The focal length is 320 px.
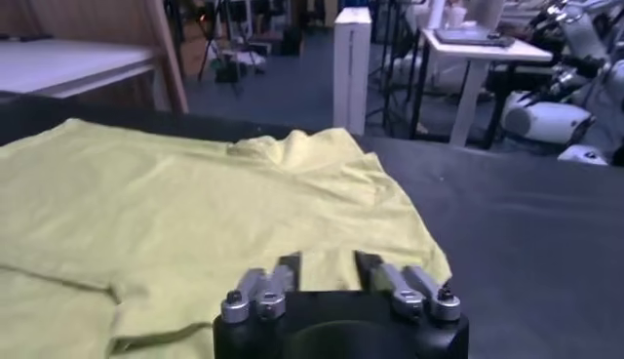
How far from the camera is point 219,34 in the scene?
13.091 feet

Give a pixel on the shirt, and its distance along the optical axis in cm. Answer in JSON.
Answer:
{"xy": [214, 205], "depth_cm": 36.0}

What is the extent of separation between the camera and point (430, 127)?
2.542 m

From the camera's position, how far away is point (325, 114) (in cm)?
283.6

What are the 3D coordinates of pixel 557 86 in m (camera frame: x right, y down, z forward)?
(1.269, -0.516, 1.654)

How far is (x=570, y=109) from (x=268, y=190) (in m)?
2.659

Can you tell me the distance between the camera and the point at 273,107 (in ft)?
9.722

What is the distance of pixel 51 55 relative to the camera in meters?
1.063

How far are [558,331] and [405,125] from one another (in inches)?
93.04

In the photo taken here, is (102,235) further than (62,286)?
Yes

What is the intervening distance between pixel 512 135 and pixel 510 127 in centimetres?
6.1

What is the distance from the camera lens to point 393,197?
0.376 meters

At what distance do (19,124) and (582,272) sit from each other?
2.667 feet

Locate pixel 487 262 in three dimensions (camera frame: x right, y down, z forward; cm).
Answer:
(15.9, 7.1, 29.3)

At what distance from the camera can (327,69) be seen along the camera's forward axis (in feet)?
13.440

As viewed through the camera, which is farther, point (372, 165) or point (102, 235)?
point (372, 165)

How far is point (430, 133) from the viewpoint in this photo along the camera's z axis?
244.1 cm

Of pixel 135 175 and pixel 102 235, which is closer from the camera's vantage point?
pixel 102 235
